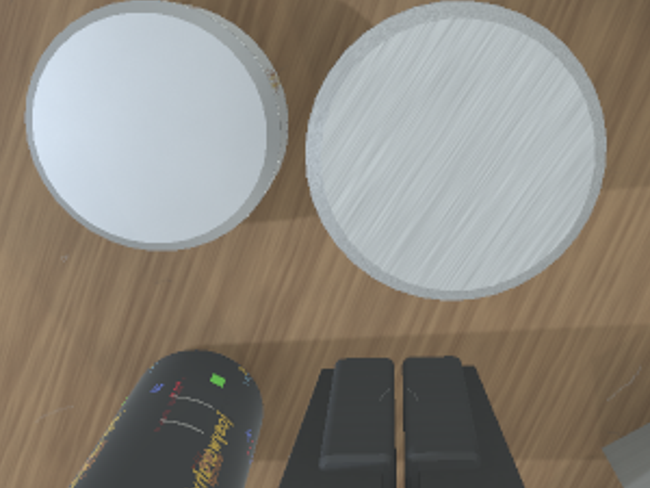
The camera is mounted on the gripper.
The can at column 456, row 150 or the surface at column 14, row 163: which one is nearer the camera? can at column 456, row 150
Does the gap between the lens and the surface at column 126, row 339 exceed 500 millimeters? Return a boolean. false
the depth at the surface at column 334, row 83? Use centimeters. 17.4
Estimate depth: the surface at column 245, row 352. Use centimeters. 31.3
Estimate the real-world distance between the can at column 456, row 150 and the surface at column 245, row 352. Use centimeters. 16.5
